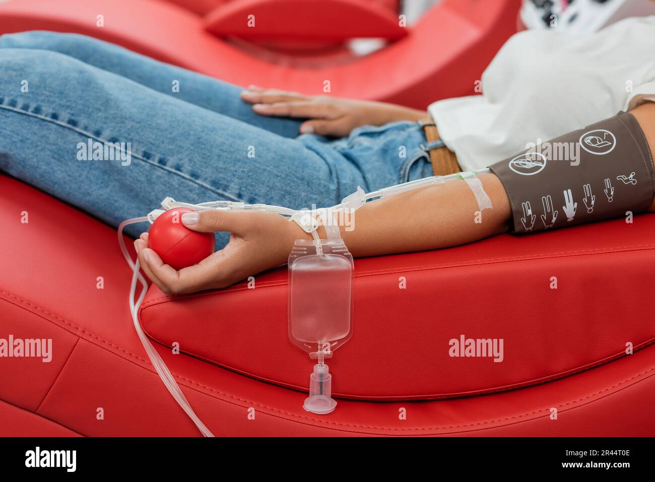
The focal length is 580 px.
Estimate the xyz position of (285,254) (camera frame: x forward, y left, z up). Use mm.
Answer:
(754, 54, -17)

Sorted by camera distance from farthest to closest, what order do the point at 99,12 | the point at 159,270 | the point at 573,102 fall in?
the point at 99,12
the point at 573,102
the point at 159,270

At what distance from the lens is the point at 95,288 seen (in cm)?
79

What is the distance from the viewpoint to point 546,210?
0.77 metres

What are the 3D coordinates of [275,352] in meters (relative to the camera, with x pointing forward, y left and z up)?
(0.76, 0.07, -0.15)

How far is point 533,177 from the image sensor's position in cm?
77

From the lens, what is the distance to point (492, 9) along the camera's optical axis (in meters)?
1.63

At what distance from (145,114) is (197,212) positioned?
0.25 m

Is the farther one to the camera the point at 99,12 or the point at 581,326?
the point at 99,12

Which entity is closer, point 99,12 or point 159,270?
point 159,270

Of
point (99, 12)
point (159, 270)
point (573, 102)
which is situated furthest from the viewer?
point (99, 12)

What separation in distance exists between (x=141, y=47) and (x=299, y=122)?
0.61 meters

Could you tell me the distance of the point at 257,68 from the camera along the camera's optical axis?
1.66 metres

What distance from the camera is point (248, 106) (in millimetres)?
1114

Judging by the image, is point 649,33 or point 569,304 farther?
point 649,33

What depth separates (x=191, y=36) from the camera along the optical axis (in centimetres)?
165

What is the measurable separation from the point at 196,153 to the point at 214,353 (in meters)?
0.29

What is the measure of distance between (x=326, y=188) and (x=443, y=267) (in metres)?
0.23

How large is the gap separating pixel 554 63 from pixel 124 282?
72 centimetres

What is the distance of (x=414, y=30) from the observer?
182 centimetres

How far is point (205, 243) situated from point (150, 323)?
132 mm

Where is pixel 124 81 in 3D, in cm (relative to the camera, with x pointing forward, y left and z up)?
(91, 32, 25)

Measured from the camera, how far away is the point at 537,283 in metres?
0.74
